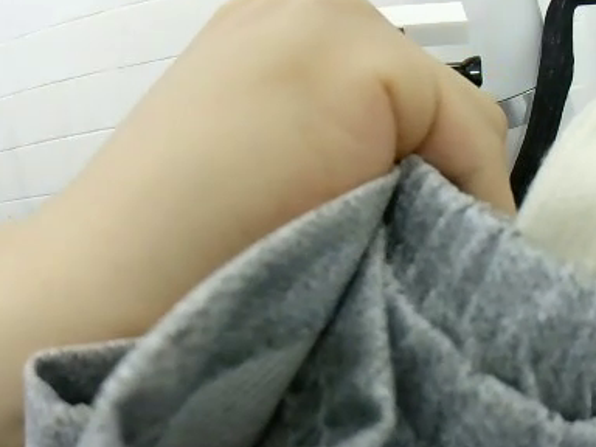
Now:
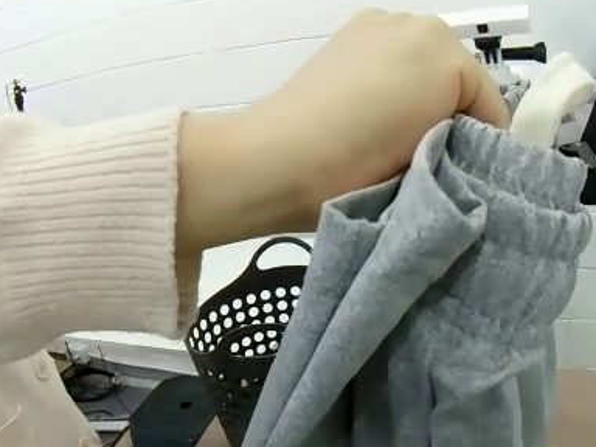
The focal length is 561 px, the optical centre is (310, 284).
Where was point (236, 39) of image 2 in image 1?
[135, 56]
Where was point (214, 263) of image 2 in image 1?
hidden
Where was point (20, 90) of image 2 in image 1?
out of view
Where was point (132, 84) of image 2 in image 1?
[29, 110]
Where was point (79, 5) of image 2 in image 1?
out of view
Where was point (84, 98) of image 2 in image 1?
out of view
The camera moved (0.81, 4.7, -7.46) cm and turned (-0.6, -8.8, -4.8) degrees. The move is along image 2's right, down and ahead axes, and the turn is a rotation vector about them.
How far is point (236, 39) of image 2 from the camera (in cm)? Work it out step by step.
In image 1: (135, 56)
Lens distortion: too large to triangulate
Depth by eye ≈ 169.5 cm
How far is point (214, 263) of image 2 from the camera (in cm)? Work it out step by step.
In image 1: hidden, so can't triangulate
Depth by eye ≈ 139.3 cm
